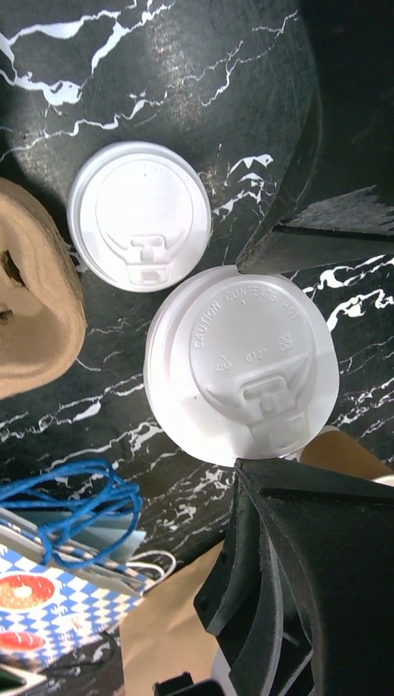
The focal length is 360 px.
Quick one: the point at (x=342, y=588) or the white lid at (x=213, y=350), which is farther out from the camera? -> white lid at (x=213, y=350)
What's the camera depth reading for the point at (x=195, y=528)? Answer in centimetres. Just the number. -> 42.0
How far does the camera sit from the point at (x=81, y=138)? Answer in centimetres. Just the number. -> 21.5
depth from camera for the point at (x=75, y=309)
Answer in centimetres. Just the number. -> 17.9
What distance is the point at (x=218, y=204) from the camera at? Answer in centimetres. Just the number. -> 25.7
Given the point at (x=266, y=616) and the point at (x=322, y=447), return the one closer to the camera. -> point at (x=266, y=616)
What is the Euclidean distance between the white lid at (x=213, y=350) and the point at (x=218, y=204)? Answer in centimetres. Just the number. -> 15.8
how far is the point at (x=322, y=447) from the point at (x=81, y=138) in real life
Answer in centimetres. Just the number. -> 34.9
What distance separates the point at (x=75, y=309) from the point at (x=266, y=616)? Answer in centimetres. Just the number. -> 18.2
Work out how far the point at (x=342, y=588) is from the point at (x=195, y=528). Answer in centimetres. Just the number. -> 39.7
